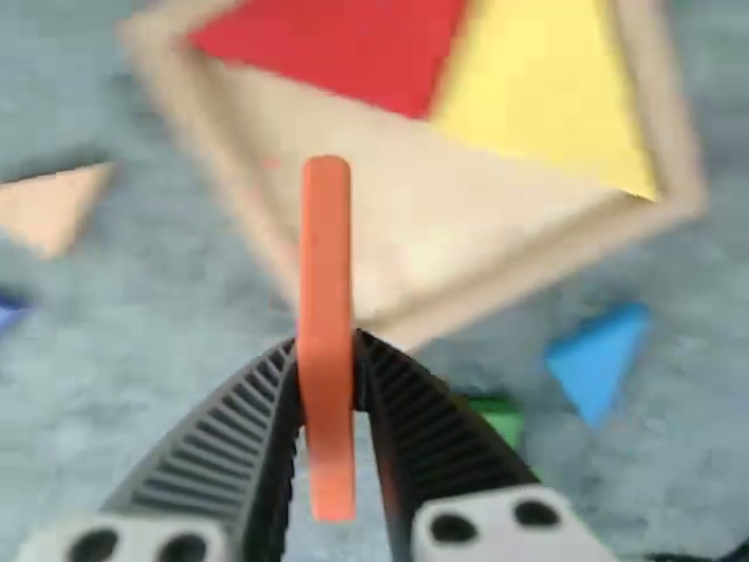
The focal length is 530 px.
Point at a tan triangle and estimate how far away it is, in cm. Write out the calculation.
Position in the image: (53, 205)
Opposite edges: (51, 174), (67, 250)
Span in pixels = √((67 − 51)² + (250 − 174)²) = 78 px
Real span ≈ 2.3 cm
Depth = focal length × real span / span in pixels = 530 × 2.3 / 78 = 15.6 cm
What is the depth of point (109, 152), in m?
0.161
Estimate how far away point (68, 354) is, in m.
0.187
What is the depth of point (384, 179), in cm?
16.1
